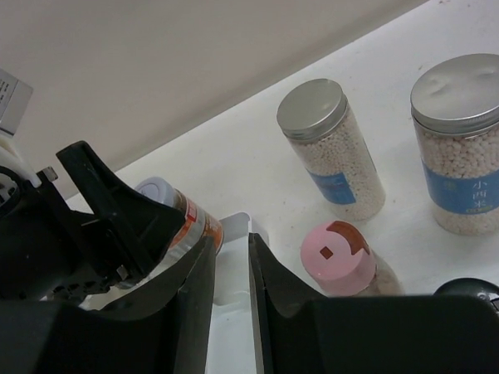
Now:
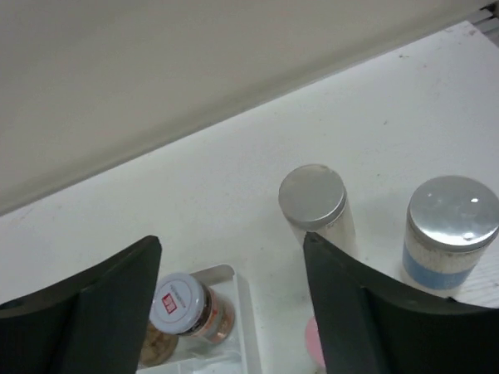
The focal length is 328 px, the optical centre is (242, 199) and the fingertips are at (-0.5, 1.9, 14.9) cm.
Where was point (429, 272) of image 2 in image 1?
[449, 182]
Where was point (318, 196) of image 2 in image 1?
[315, 104]
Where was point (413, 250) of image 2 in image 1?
[426, 154]
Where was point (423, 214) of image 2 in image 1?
[427, 100]
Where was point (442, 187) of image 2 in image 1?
[447, 68]
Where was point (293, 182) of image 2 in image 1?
[291, 96]
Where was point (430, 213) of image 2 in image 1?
[435, 96]
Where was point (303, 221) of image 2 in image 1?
[299, 130]
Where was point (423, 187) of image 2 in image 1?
[428, 73]
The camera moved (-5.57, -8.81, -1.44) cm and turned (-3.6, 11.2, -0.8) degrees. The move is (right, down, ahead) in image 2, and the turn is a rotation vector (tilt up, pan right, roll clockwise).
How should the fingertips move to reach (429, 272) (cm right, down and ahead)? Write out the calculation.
Same point in image 1: (449, 182)
Lens distortion: small
Without the rotation = (449, 182) rotated by (3.6, -11.2, 0.8) degrees = (369, 166)
Parallax in y = 166 - 272 = -106 px
Pixels from centre = 166 - 199 = -33 px
Depth = (focal length * move down - pixels from centre * move ahead) / parallax = (328 * (-8.81) - (-33) * (-1.44)) / (-106) = (-2889.68 - 47.52) / (-106) = -2937.2 / (-106) = 27.7 cm
Right of the camera ≈ 16.0 cm
Down from the camera ≈ 6.3 cm
Offset = (right, down, depth) - fingertips = (16.0, 6.3, 27.7) - (-0.5, 1.9, 14.9) = (16.5, 4.4, 12.8) cm
If I closed now, would that point be between the fingertips? no
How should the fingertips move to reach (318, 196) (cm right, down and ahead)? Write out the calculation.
Same point in image 1: (315, 104)
Lens distortion: small
Without the rotation = (315, 104) rotated by (3.6, -11.2, 0.8) degrees = (252, 84)
Parallax in y = 84 - 196 = -112 px
Pixels from centre = 84 - 199 = -115 px
Depth = (focal length * move down - pixels from centre * move ahead) / parallax = (328 * (-8.81) - (-115) * (-1.44)) / (-112) = (-2889.68 - 165.6) / (-112) = -3055.28 / (-112) = 27.3 cm
Right of the camera = (x - centre x) * depth / focal length = (318 - 242) * 27.3 / 328 = 6.3 cm
Down from the camera = (y - centre y) * depth / focal length = (196 - 199) * 27.3 / 328 = -0.2 cm
Offset = (right, down, depth) - fingertips = (6.3, -0.2, 27.3) - (-0.5, 1.9, 14.9) = (6.8, -2.1, 12.4) cm
If I closed now, would that point be between the fingertips? no
